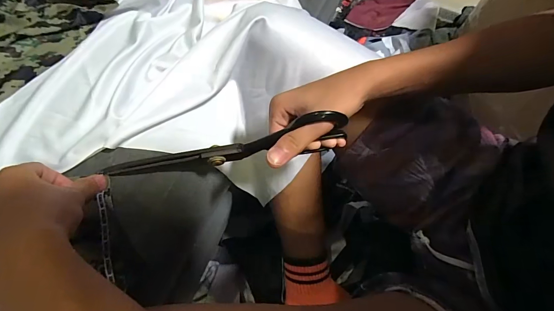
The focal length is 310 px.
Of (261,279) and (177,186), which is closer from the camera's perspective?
(177,186)

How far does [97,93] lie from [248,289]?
0.463 m

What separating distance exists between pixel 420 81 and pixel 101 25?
1.275 ft

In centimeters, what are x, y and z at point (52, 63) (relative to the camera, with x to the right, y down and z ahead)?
(-26.8, -10.9, 35.6)

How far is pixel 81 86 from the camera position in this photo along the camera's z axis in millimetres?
348

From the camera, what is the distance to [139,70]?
358mm

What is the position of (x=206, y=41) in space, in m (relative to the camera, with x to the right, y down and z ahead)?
(-0.086, -0.139, 0.375)

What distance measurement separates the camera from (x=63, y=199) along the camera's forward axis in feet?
0.708

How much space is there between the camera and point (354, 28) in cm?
96.4

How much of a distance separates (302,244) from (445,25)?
2.961ft

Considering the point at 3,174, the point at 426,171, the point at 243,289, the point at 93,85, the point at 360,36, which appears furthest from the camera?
the point at 360,36

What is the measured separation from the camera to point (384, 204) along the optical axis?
0.453 m

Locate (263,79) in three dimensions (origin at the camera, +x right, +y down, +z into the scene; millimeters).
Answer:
(-17, -92, 378)

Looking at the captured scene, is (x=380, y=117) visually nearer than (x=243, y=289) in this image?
Yes

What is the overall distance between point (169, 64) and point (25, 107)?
0.161 metres

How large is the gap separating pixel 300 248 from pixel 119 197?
26.9 centimetres

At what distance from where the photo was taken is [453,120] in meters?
0.402

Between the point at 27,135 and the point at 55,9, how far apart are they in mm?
190

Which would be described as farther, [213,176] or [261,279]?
[261,279]

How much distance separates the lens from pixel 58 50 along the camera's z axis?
37.1 centimetres

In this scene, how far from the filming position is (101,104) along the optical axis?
334 millimetres

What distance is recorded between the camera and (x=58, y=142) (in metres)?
0.311

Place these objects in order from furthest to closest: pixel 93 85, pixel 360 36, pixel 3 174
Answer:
pixel 360 36 > pixel 93 85 > pixel 3 174
